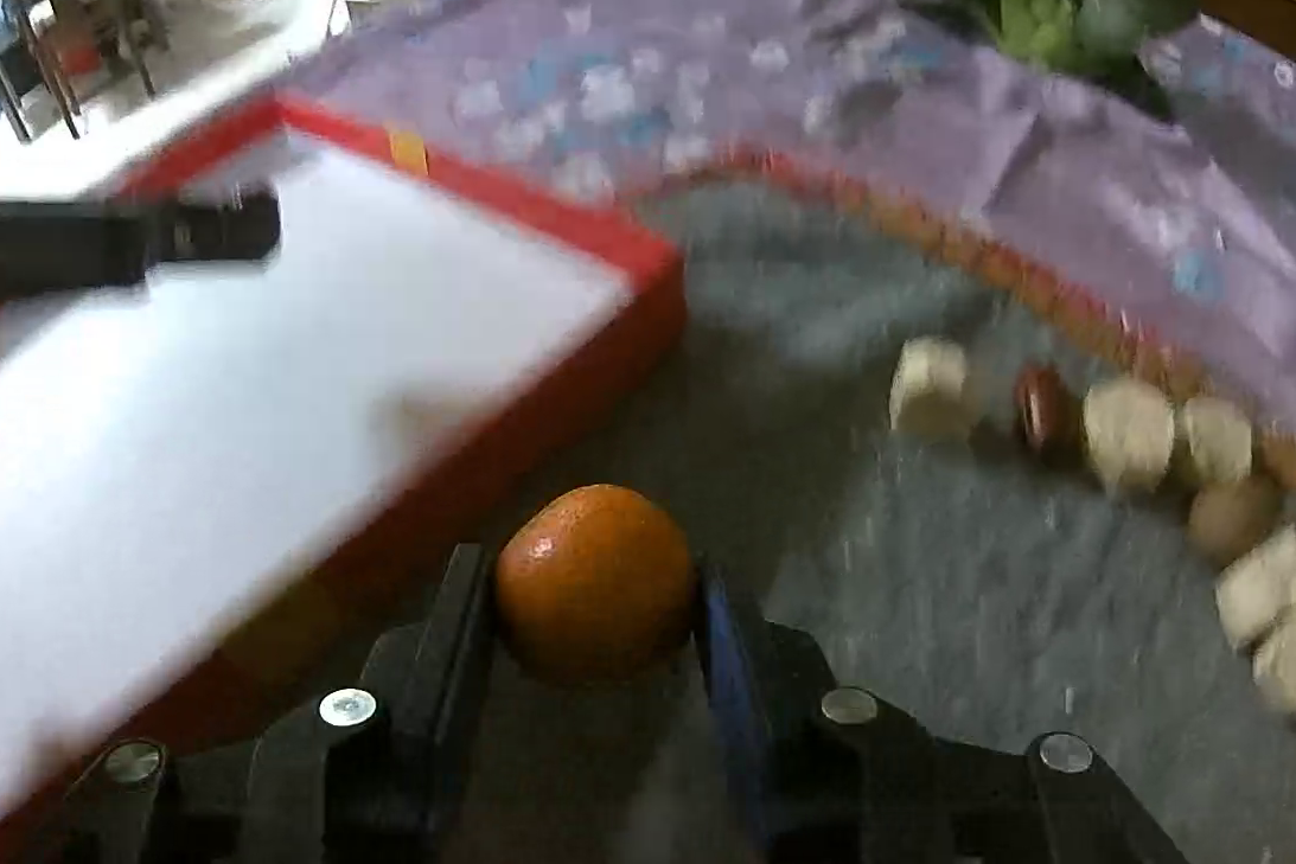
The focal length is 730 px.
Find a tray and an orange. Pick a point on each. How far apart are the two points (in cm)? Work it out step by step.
Tray: pixel (528, 222), depth ≈ 23.8 cm
Orange: pixel (593, 580), depth ≈ 10.4 cm
Offset across the image ≈ 8.5 cm
Depth offset = 23.8 - 10.4 = 13.4 cm
Total distance = sqrt(offset across the image^2 + depth offset^2) = sqrt(8.5^2 + 13.4^2) = 15.9 cm
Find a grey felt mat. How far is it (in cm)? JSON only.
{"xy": [990, 608], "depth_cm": 14.8}
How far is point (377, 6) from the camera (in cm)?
138.5
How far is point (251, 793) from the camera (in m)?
0.061
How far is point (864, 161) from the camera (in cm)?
26.9
